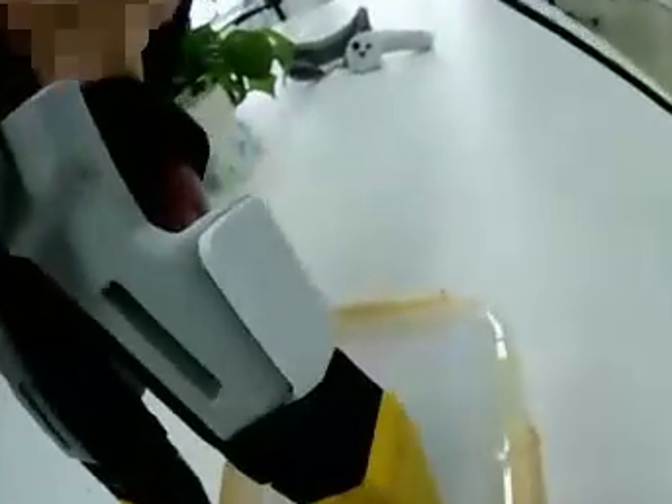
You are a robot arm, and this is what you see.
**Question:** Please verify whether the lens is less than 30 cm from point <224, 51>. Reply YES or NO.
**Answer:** NO

